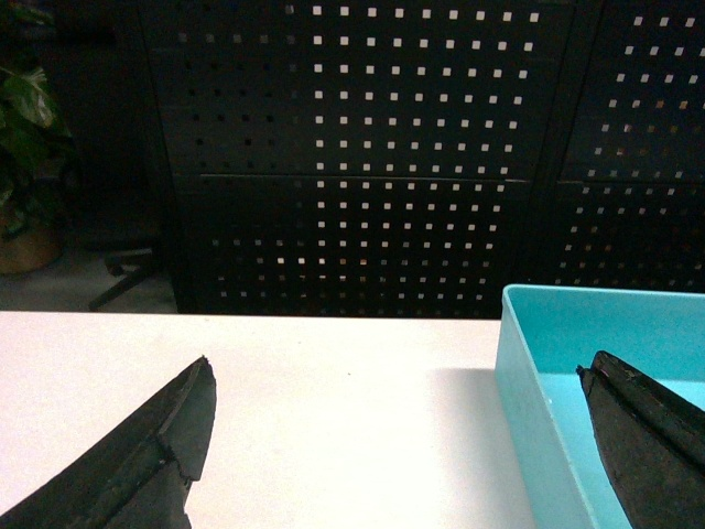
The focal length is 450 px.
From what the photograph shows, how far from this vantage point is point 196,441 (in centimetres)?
8.8

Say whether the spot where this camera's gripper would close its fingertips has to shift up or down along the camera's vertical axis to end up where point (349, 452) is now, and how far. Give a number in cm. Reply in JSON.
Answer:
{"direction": "down", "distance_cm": 12.8}

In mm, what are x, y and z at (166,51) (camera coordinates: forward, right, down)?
(620, -274, -314)

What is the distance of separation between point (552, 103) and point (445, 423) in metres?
0.524

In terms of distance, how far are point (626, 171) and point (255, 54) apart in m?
0.616

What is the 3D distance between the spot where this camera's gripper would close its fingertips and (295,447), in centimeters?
31.3

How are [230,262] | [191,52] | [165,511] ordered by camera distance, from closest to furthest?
[165,511], [191,52], [230,262]

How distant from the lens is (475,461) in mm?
369

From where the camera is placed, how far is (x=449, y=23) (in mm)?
609

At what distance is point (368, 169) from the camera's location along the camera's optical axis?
71.8cm

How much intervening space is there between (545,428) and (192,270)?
2.232 ft

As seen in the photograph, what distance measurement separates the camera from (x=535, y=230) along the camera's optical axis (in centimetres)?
78.4

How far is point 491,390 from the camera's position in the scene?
1.424ft

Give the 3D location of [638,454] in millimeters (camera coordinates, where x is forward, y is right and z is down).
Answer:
(83, 51, 34)

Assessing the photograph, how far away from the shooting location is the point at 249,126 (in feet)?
2.225

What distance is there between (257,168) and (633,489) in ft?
2.297

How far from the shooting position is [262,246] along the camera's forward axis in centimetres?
78.6

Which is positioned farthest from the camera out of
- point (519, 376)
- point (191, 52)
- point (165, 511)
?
point (191, 52)

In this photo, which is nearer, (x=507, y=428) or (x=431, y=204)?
(x=507, y=428)

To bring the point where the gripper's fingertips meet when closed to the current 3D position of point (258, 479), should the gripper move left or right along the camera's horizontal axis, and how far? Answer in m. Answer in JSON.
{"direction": "left", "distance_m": 0.092}

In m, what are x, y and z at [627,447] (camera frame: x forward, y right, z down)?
(0.085, 0.051, 0.033)

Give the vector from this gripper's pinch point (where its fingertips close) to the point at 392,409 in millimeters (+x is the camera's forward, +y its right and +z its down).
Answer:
(316, 19, 103)

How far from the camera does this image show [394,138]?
0.693 metres

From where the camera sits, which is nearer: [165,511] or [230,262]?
[165,511]

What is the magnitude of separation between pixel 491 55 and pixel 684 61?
0.287m

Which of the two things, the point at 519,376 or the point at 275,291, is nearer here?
the point at 519,376

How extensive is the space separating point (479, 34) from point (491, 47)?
0.026 m
